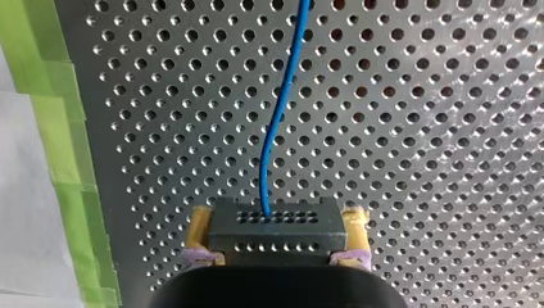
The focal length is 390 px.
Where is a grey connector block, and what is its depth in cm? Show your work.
Pixel: (293, 238)
Opposite edges: (209, 231), (345, 231)
Size in pixels = 345 - 209 = 136 px
Real size ≈ 4.0 cm
Distance from the camera = focal length · real size / size in pixels = 390 · 4.0 / 136 = 11.5 cm
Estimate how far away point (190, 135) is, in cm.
30.8
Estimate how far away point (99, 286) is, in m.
0.402
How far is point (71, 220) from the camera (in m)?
0.361
